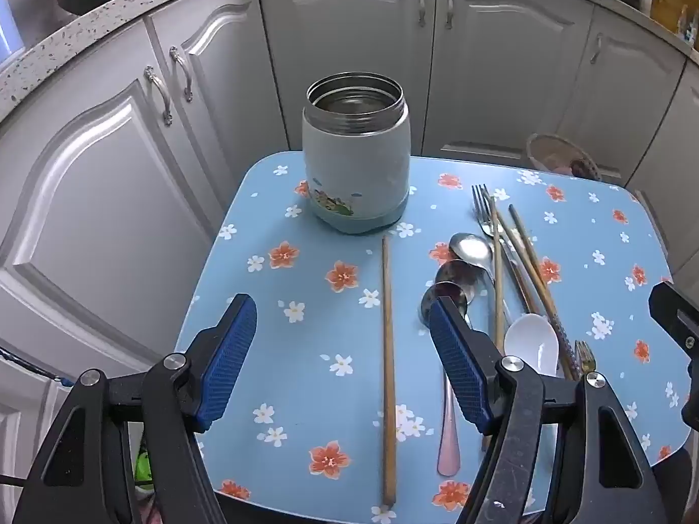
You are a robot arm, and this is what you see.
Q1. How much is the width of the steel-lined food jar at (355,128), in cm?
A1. 9 centimeters

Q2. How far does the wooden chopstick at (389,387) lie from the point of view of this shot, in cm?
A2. 22 centimeters

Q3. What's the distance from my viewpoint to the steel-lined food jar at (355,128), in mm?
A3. 224 millimeters

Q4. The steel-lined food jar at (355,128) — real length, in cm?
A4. 15 centimeters

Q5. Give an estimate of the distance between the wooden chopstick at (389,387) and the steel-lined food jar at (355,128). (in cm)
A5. 20 centimeters

